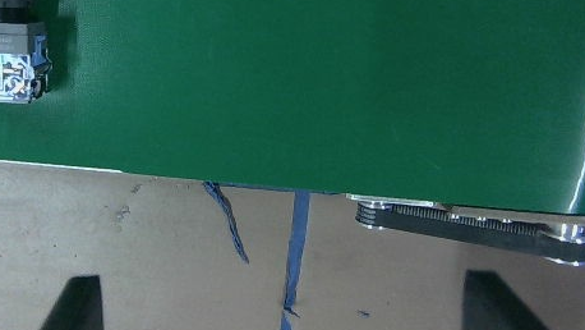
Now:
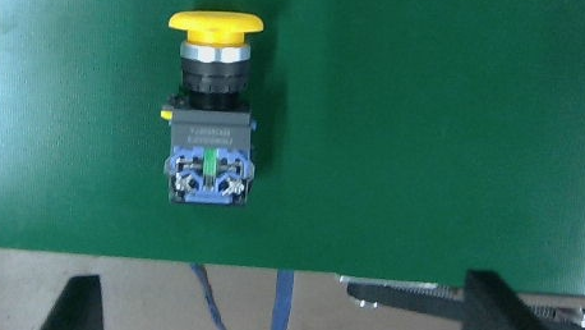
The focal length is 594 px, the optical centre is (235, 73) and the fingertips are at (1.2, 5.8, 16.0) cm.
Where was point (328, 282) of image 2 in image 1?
[339, 216]
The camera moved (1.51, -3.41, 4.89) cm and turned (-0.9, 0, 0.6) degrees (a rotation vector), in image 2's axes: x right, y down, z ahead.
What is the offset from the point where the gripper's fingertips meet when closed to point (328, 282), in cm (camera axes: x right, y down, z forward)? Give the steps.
Same point in image 1: (339, 216)
Lens distortion: small
With the camera's turn undone = (339, 216) rotated by (0.9, 0, -0.6) degrees = (340, 205)
Parallax in y = 205 - 282 = -77 px
Pixels from centre = 205 - 73 = 132 px
Depth = (focal length · move down - pixels from centre · move ahead) / parallax = (594 · (-3.41) - 132 · 4.89) / (-77) = (-2025.54 - 645.48) / (-77) = -2671.02 / (-77) = 34.7 cm
Right of the camera = (x - centre x) · depth / focal length = (328 - 235) · 34.7 / 594 = 5.4 cm
Down from the camera = (y - centre y) · depth / focal length = (282 - 73) · 34.7 / 594 = 12.2 cm
From the fingertips = (right, down, depth) - fingertips = (5.4, 12.2, 34.7) - (1.2, 5.8, 16.0) = (4.2, 6.4, 18.7) cm
Would closing now pinch that exact spot? no
